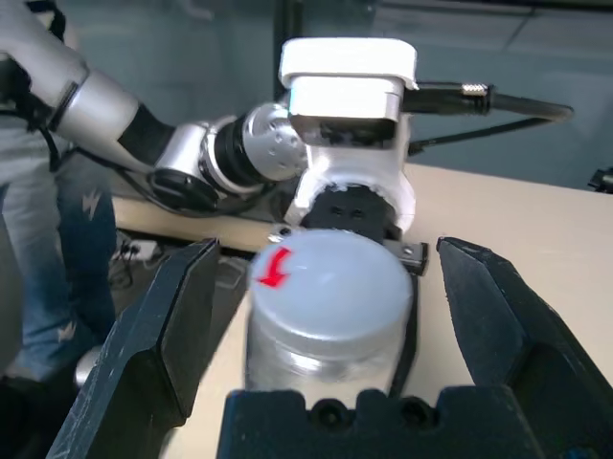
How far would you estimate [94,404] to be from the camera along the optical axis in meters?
0.066

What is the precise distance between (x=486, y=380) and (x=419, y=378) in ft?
0.955

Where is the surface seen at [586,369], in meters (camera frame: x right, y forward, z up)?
(0.053, 0.069, -0.026)

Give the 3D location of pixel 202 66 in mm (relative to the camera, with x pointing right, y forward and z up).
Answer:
(-324, 1251, 542)

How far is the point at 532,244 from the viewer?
54.0cm

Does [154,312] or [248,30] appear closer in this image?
[154,312]

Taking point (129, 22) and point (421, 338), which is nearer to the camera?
point (421, 338)

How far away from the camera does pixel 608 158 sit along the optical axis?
1238 millimetres

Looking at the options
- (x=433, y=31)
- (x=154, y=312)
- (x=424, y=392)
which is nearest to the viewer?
(x=154, y=312)

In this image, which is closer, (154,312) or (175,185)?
(154,312)

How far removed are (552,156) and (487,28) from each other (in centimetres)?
56.5

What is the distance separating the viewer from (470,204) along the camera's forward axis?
625mm

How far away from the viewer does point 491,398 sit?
0.198 ft

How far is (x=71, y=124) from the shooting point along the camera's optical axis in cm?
34.2

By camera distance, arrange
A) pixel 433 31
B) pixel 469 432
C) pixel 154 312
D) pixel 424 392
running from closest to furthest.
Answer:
pixel 469 432 < pixel 154 312 < pixel 424 392 < pixel 433 31

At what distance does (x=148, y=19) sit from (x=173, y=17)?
0.083 metres

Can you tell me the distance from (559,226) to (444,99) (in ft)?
1.763

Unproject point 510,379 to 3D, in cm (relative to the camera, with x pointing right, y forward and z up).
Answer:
(4.6, 8.0, -3.3)

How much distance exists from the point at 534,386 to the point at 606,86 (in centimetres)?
130.1

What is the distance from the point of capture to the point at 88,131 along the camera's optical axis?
348 millimetres

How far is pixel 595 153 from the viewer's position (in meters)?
1.231

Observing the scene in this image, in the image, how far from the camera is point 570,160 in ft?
4.152

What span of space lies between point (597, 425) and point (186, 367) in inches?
3.22
